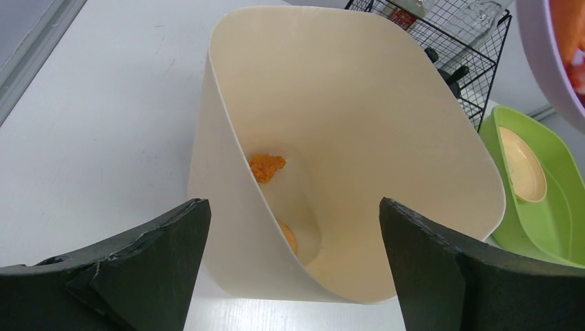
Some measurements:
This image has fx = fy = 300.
[request] what is distance of the peach plate located at (x=525, y=166) to the camera
[reply] 29.1 inches.
[request] Looking at this photo, what's the depth of the spot at (x=389, y=104)?
[reply] 12.5 inches.
[request] Depth to the lime-green tub located at (x=552, y=214), please.
[reply] 27.9 inches.
[request] The spot at (x=82, y=86) and the spot at (x=465, y=40): which of them is farther from the lens?
[reply] The spot at (x=465, y=40).
[request] What depth would a depth sensor at the camera report for the spot at (x=211, y=149)?
[reply] 7.8 inches.
